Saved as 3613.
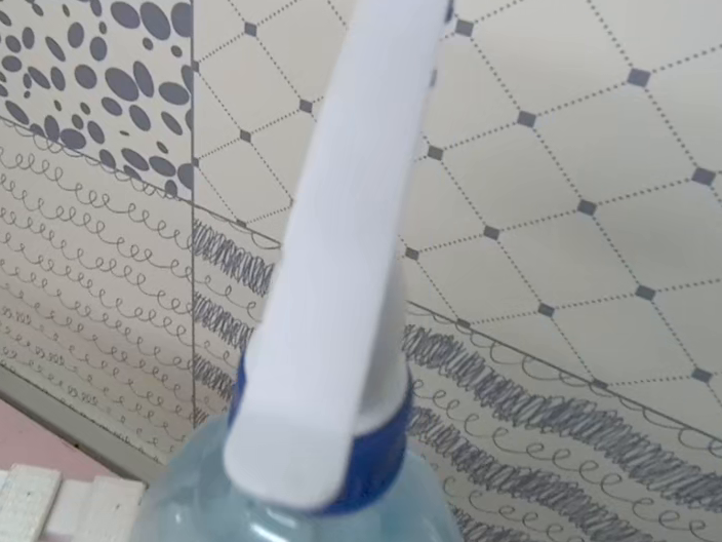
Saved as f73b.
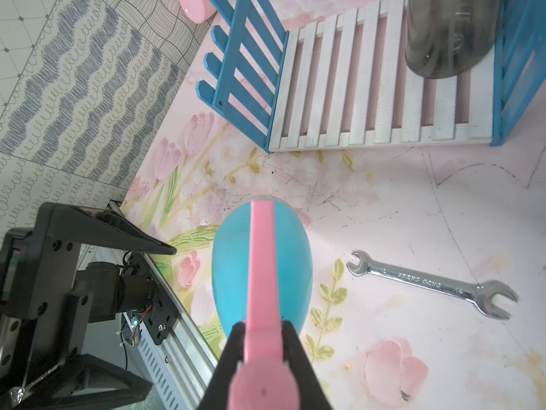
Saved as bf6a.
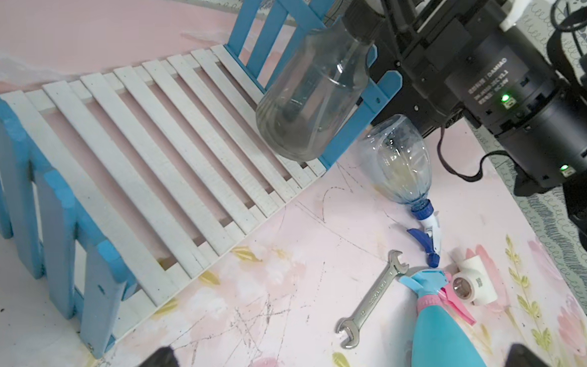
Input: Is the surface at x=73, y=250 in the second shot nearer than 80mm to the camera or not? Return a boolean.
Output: False
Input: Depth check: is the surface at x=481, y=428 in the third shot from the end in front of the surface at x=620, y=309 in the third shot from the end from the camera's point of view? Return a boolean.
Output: False
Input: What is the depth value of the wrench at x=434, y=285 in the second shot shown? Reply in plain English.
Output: The wrench at x=434, y=285 in the second shot shown has a depth from the camera of 270mm.
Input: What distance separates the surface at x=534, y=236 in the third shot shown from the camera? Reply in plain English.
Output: The camera is separated from the surface at x=534, y=236 in the third shot shown by 639mm.
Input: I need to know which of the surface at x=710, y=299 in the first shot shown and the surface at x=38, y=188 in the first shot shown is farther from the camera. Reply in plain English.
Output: Out of the surface at x=710, y=299 in the first shot shown and the surface at x=38, y=188 in the first shot shown, the one further from the camera is the surface at x=38, y=188 in the first shot shown.
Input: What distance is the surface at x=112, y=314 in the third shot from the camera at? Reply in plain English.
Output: Measured from the camera, the surface at x=112, y=314 in the third shot is 187mm away.
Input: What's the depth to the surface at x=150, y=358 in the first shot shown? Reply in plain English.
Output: The distance between the lens and the surface at x=150, y=358 in the first shot shown is 516mm.
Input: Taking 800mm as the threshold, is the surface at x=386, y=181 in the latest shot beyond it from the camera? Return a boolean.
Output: False
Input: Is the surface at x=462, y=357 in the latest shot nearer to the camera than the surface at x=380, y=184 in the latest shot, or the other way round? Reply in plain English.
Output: Of the surface at x=380, y=184 in the latest shot and the surface at x=462, y=357 in the latest shot, the one in front from the camera's view is the surface at x=462, y=357 in the latest shot.
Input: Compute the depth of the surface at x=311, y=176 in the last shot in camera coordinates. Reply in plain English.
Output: Measured from the camera, the surface at x=311, y=176 in the last shot is 426mm away.
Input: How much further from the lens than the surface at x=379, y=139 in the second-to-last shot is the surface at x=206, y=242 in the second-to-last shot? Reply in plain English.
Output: The depth of the surface at x=206, y=242 in the second-to-last shot exceeds that of the surface at x=379, y=139 in the second-to-last shot by 135mm.
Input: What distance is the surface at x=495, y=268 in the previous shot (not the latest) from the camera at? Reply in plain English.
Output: The surface at x=495, y=268 in the previous shot (not the latest) sits 251mm from the camera.
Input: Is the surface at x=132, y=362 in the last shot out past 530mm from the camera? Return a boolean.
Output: False
